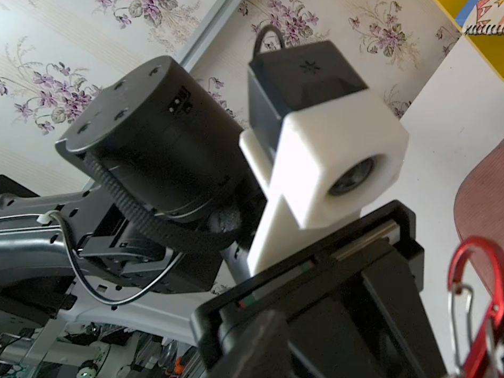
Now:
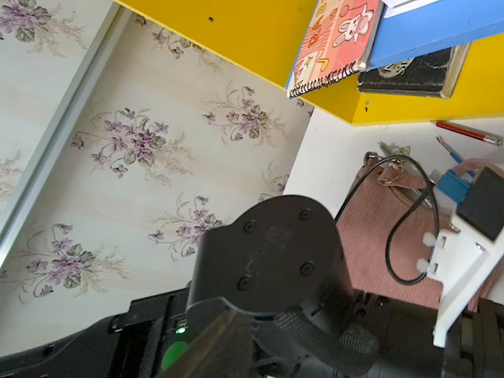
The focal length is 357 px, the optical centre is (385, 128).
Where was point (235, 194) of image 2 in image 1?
[355, 103]
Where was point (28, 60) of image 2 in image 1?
out of view
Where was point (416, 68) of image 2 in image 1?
out of view
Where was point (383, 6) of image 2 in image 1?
out of view
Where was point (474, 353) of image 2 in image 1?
moved
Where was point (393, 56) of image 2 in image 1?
out of view
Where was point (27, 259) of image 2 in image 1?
hidden
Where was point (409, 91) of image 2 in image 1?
out of view
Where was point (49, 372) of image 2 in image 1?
moved
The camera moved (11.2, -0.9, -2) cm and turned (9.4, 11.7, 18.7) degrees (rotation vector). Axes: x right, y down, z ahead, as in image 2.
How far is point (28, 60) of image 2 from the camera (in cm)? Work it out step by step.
Match in image 1: out of view, so can't triangulate
Estimated depth ≈ 57.3 cm
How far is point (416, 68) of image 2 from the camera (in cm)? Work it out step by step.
Match in image 1: out of view, so can't triangulate
Estimated depth ≈ 50.2 cm
